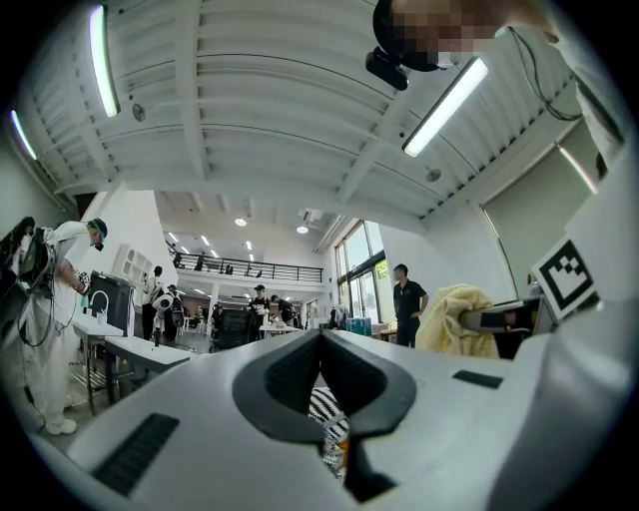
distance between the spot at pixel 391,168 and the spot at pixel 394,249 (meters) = 2.27
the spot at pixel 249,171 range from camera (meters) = 1.76
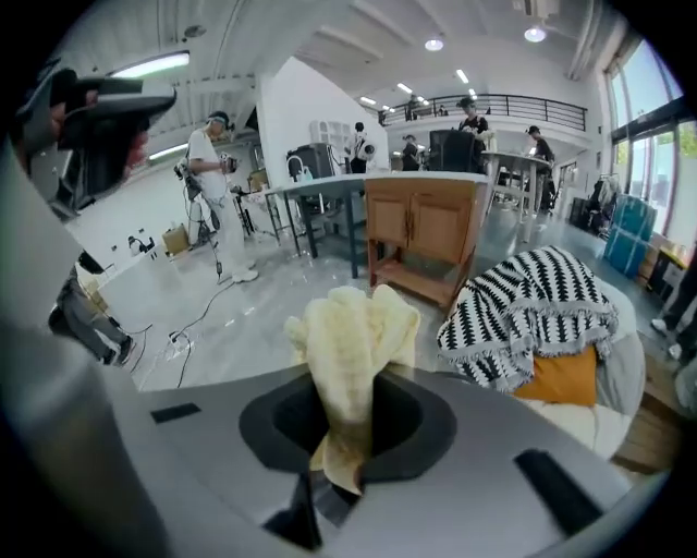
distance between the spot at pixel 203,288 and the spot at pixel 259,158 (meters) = 3.50
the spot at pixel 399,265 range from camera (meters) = 1.24
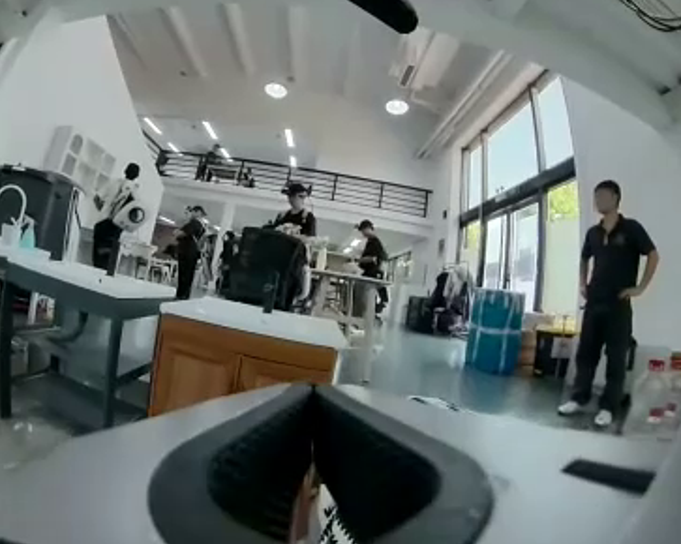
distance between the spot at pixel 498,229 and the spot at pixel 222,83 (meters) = 7.36
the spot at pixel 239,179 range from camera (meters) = 6.68
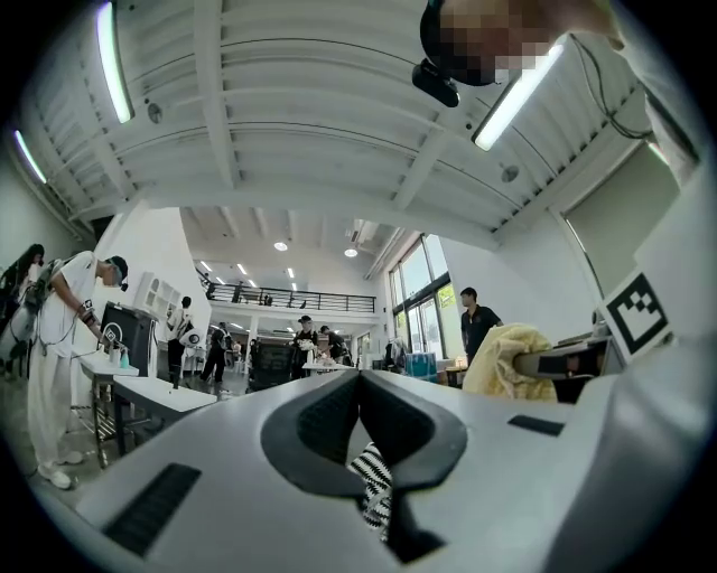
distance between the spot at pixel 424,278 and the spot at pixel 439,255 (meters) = 0.91
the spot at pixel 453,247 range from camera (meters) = 3.48
